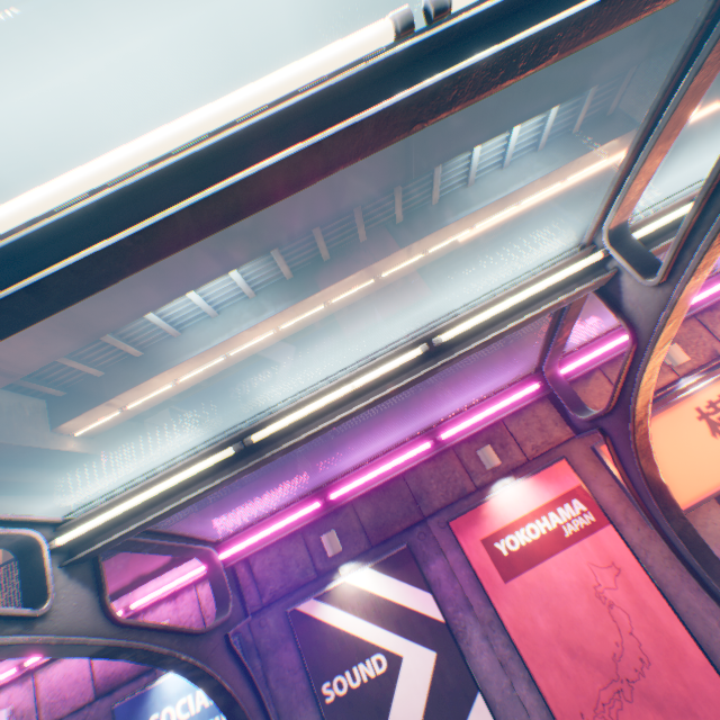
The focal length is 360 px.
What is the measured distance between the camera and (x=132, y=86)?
8102 millimetres

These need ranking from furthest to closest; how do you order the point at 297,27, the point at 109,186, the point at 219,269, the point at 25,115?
the point at 219,269 → the point at 109,186 → the point at 297,27 → the point at 25,115

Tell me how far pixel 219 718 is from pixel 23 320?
830 cm

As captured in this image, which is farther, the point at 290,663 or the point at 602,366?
the point at 602,366

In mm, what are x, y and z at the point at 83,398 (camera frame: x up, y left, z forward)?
(-1591, 11322, 14758)

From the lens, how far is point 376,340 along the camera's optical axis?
31.3m

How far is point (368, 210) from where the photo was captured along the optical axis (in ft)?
47.8

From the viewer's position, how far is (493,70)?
5.43ft

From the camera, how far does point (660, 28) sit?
11.5 m

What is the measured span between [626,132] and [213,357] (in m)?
20.3

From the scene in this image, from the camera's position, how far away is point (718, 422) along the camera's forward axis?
6879 mm

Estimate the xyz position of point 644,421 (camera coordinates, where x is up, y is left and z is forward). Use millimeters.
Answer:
(-879, -4072, 5160)

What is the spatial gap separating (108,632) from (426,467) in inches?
219

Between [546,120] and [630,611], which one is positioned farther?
[546,120]

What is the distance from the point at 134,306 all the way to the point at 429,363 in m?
10.5

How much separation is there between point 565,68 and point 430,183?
540cm

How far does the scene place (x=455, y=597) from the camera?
6.75 meters

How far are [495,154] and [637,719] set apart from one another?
17207 mm

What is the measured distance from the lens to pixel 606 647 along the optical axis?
20.0 ft

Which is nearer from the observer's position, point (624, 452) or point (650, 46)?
point (624, 452)

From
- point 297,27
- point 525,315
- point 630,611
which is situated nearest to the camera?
point 525,315

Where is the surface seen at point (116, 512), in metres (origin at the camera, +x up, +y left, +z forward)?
(-1.62, 2.59, 3.83)

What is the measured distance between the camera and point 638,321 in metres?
4.22
